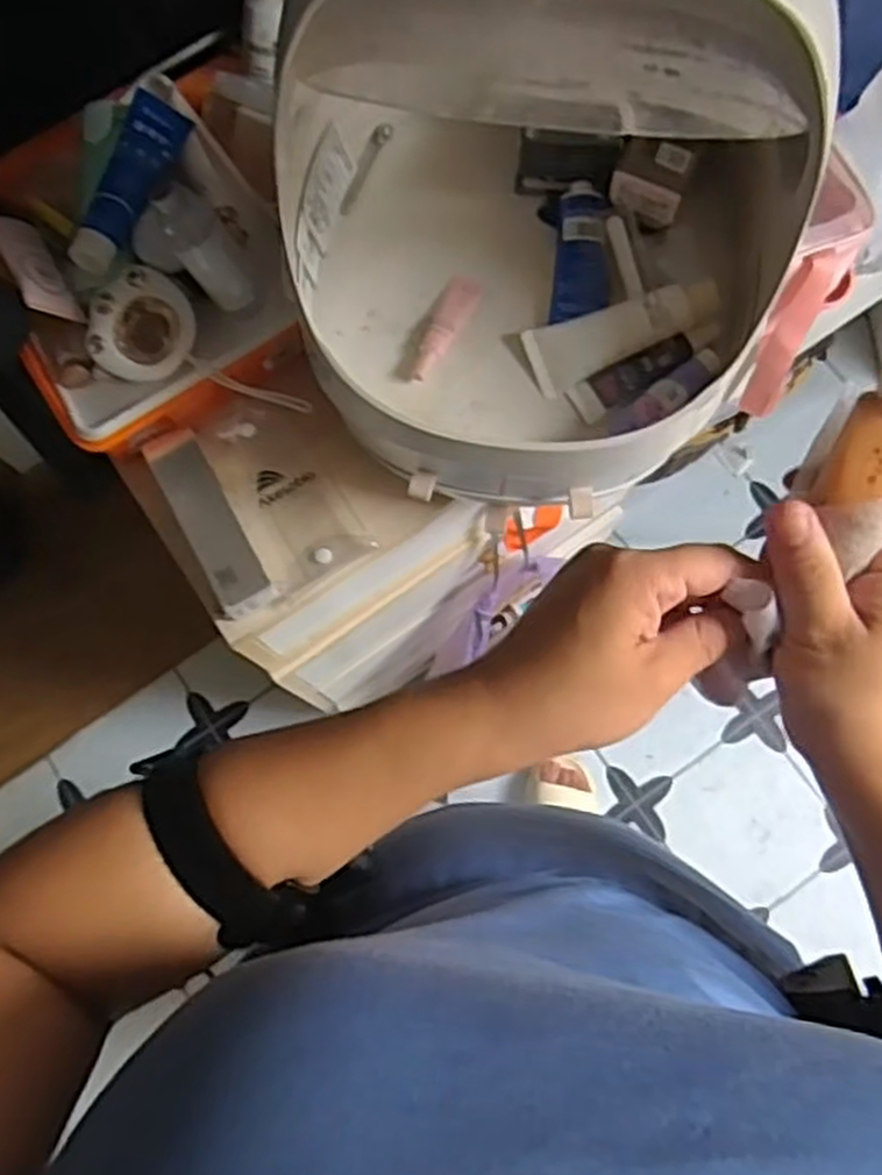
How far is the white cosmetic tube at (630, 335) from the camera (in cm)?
58.2
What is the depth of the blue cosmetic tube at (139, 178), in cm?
65.4
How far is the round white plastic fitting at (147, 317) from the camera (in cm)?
64.8
